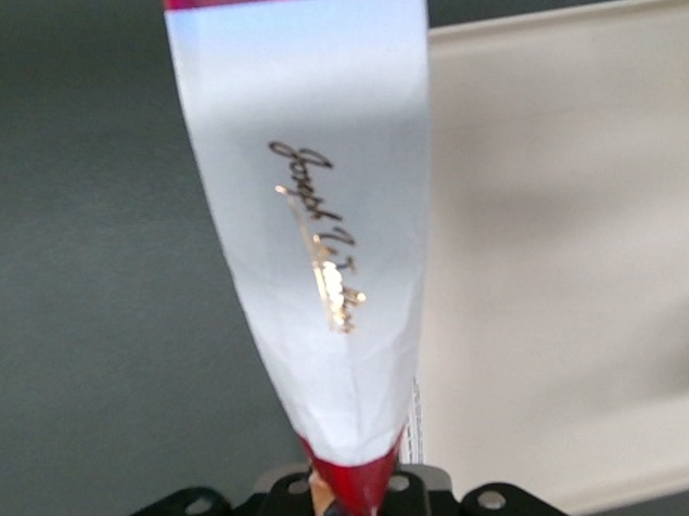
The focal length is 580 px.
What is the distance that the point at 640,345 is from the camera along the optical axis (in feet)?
1.028

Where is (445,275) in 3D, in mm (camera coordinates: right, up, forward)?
(54, -9, 304)

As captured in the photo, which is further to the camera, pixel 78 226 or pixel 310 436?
pixel 78 226

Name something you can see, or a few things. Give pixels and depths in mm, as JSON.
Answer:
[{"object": "box", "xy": [316, 152], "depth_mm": 88}]

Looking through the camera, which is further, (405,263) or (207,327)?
(207,327)

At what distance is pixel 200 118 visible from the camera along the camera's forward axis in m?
0.086

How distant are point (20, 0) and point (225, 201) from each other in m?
0.254

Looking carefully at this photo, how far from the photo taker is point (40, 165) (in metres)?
0.289

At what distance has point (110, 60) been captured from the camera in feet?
0.933

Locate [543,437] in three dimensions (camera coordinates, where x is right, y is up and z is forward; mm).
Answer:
(112, -101, 317)

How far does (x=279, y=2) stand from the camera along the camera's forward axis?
0.261ft

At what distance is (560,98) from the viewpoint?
29.2 centimetres

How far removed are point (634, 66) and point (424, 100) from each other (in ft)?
0.851

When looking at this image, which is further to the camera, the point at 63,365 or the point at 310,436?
the point at 63,365

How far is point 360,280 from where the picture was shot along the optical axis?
0.097 m

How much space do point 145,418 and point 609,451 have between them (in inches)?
10.06

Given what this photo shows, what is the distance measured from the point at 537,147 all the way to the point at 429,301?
0.327 feet

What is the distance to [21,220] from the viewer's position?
0.292 metres
